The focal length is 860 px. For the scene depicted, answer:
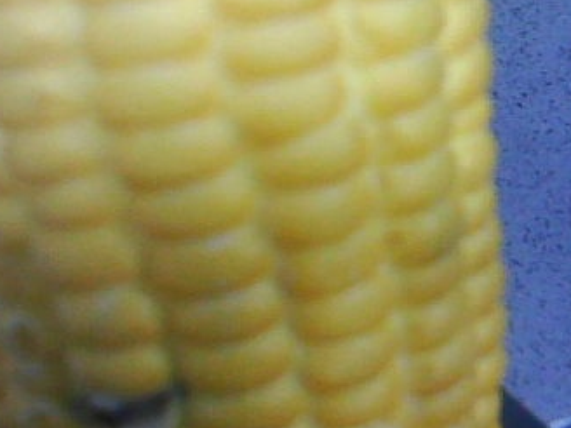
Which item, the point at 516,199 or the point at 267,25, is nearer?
the point at 267,25

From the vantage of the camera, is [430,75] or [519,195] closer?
[430,75]

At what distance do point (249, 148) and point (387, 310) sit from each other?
0.018 metres

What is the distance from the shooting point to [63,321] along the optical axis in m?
0.065

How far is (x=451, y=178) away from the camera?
0.226ft

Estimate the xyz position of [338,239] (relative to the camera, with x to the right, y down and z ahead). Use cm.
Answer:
(0.4, 0.2, 6.5)

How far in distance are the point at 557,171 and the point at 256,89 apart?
1.022ft

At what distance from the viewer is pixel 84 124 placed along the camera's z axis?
0.195ft

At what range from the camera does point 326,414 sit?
0.069 metres

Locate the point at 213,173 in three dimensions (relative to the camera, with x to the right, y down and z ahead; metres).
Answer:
(-0.005, -0.003, 0.061)

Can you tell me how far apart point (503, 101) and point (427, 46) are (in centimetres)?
32.3

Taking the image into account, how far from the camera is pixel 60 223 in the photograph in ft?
0.203

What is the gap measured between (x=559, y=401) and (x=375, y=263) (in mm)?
257

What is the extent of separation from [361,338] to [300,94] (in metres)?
0.020

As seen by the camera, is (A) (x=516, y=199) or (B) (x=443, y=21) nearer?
(B) (x=443, y=21)

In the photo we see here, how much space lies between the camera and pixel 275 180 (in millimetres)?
62

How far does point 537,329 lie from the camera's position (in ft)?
1.042

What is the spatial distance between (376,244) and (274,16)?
0.76 inches

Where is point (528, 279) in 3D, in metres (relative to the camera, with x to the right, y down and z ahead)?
(0.091, 0.025, 0.328)

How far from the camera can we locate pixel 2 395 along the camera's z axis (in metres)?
0.071

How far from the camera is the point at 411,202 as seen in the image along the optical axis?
0.219ft
